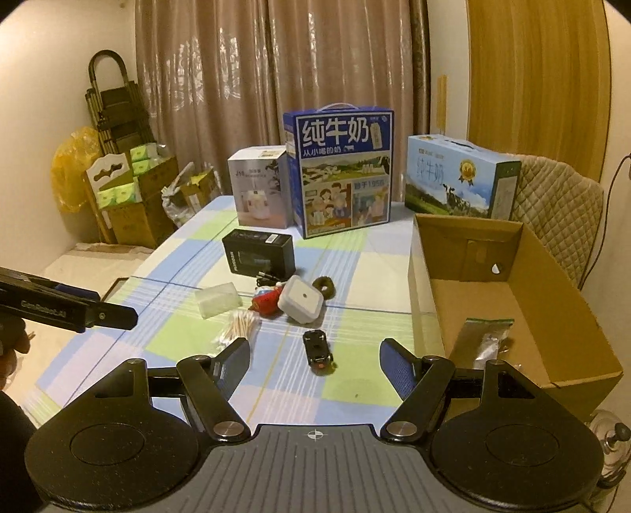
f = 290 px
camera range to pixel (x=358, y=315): 0.461 m
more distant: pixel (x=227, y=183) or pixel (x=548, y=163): Pixel (x=227, y=183)
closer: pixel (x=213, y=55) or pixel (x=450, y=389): Pixel (x=450, y=389)
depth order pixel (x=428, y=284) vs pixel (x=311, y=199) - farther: Pixel (x=311, y=199)
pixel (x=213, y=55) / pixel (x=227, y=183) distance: 0.865 m
